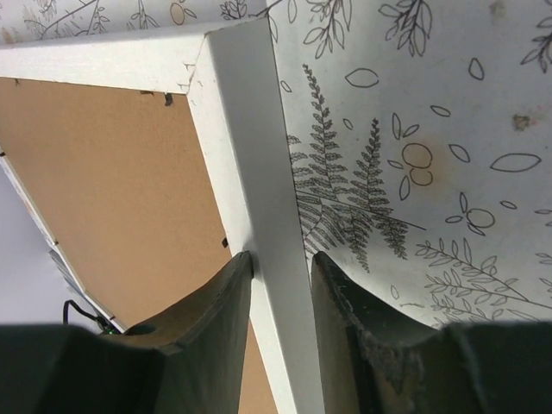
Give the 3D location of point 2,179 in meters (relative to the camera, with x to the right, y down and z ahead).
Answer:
(-0.512, -0.051, 0.701)

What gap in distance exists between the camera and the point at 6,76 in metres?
0.269

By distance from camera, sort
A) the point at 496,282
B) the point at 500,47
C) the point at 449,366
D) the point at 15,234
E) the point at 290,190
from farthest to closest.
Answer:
the point at 15,234 → the point at 290,190 → the point at 496,282 → the point at 500,47 → the point at 449,366

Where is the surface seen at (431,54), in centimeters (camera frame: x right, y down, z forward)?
(3.8, -3.7, 8.9)

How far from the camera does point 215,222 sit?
16.2 centimetres

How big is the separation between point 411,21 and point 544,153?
0.043 metres

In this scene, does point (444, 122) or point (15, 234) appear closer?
point (444, 122)

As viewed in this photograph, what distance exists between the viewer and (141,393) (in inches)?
1.79

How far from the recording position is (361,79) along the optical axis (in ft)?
0.345

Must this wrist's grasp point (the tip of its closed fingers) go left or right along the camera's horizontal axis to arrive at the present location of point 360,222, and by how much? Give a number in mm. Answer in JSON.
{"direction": "right", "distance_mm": 28}

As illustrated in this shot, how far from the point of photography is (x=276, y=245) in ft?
0.483

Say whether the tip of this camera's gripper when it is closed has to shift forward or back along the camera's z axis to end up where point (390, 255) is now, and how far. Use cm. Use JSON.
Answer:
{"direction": "back", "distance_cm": 1.8}

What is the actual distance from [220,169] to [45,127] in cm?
21.6

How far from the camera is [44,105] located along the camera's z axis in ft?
0.832

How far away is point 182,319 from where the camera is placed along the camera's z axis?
0.259 feet

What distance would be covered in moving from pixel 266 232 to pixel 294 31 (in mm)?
69

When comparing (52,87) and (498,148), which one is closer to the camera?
(498,148)

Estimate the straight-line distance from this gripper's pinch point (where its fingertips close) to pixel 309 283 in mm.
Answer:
29

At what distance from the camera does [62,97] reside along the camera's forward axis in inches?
8.74

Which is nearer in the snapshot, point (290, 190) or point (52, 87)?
point (290, 190)

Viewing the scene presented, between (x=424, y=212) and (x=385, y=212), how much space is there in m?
0.014

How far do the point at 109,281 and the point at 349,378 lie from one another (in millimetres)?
383

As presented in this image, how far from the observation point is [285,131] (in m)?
0.135

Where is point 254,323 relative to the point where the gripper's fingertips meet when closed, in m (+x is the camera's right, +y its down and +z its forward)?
(-0.012, 0.033, 0.022)

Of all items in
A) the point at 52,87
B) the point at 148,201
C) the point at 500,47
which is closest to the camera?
the point at 500,47

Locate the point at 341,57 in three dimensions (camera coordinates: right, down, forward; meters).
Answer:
(0.019, -0.043, 0.106)
